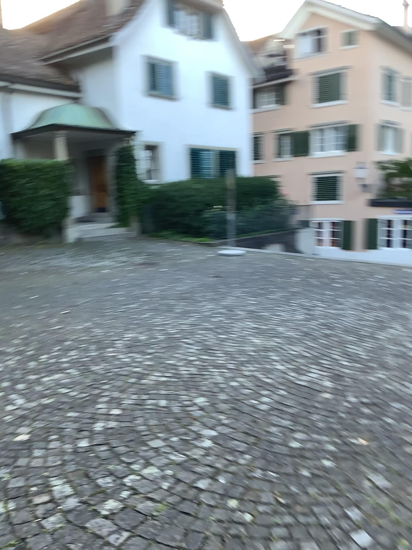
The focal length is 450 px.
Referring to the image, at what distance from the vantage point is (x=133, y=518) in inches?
76.0

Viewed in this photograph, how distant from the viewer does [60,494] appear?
208cm

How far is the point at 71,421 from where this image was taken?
2795 mm

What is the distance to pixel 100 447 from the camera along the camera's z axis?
2.50m

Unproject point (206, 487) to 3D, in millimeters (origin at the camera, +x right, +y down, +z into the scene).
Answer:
(4, 1036, 2156)

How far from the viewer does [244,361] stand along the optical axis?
4.02 metres

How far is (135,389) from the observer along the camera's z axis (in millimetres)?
3328

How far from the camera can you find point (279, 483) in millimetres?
2217

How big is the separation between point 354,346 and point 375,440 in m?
1.91

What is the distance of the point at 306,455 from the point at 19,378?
221 centimetres

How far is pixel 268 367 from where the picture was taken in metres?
3.87

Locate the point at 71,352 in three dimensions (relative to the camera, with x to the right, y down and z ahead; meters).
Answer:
(-1.21, 0.75, 4.11)

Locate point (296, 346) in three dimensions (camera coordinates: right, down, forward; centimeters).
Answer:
(90, 76, 448)

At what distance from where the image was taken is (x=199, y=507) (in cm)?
201

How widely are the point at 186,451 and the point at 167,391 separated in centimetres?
85

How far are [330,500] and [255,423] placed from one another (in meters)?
0.81
